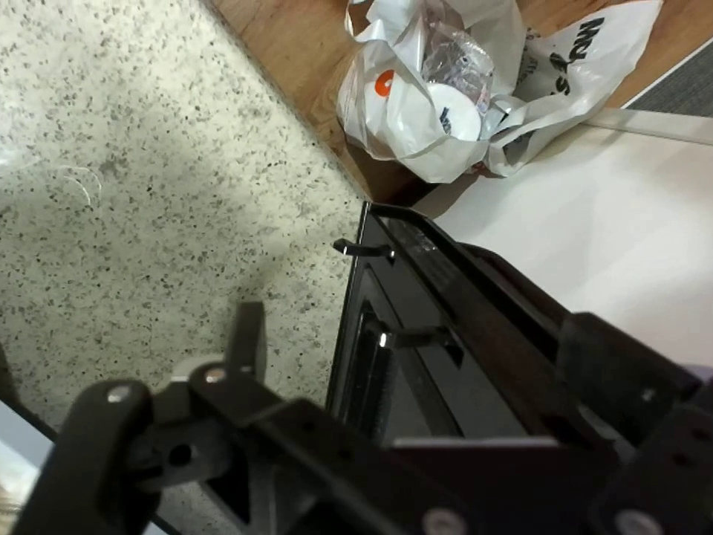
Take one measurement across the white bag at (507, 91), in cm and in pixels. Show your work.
Actual span ≈ 50.1 cm
Endpoints: (339, 91), (613, 91)
Apparent span = 613 − 339 = 274 px
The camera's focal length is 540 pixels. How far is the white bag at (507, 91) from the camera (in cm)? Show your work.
Distance from the camera = focal length × actual span ÷ apparent span = 540 × 50.1 ÷ 274 = 98.7 cm
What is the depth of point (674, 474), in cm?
8.1
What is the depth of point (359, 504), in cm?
7.3
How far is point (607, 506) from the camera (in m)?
0.07
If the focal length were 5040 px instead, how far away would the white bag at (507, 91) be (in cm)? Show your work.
Distance from the camera = focal length × actual span ÷ apparent span = 5040 × 50.1 ÷ 274 = 921.5 cm
